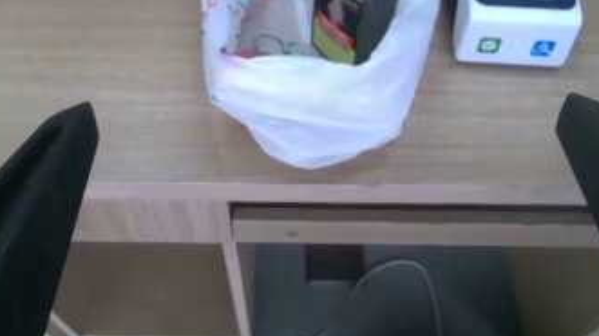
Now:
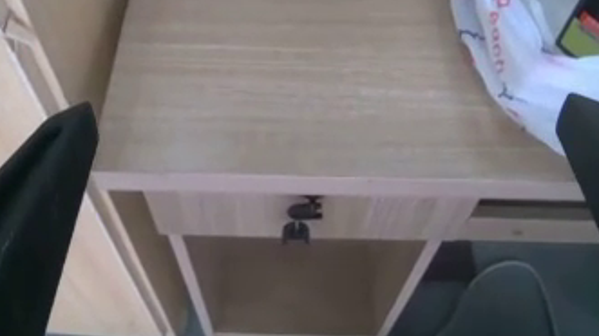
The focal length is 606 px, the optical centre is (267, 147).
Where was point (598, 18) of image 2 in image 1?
[328, 17]
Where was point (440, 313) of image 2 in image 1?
[325, 313]
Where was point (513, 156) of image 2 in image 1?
[235, 157]
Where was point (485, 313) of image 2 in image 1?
[370, 312]
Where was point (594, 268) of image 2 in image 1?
[484, 266]
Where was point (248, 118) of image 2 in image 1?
out of view
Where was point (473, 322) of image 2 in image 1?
[357, 322]
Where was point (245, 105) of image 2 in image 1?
out of view
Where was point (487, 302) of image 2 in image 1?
[373, 302]
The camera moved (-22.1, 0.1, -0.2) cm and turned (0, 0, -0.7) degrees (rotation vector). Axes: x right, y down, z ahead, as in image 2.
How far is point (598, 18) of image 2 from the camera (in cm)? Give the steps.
Match in image 1: (328, 17)
Lens distortion: small
Without the rotation = (328, 17) rotated by (0, 0, 0.7) degrees = (330, 18)
Parallax in x = 330 − 598 = -268 px
Pixels from centre = 330 − 267 = 63 px
Depth = (focal length × move right − pixels from centre × move ahead) / parallax = (606 × (-22.1) − 63 × (-0.2)) / (-268) = (-13392.6 − (-12.6)) / (-268) = -13380 / (-268) = 49.9 cm
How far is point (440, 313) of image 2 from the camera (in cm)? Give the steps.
Match in image 1: (325, 313)
Lens distortion: small
Without the rotation = (325, 313) rotated by (0, 0, 0.7) degrees = (323, 314)
Parallax in x = 323 − 440 = -117 px
Pixels from centre = 323 − 267 = 56 px
Depth = (focal length × move right − pixels from centre × move ahead) / parallax = (606 × (-22.1) − 56 × (-0.2)) / (-117) = (-13392.6 − (-11.2)) / (-117) = -13381.4 / (-117) = 114.4 cm
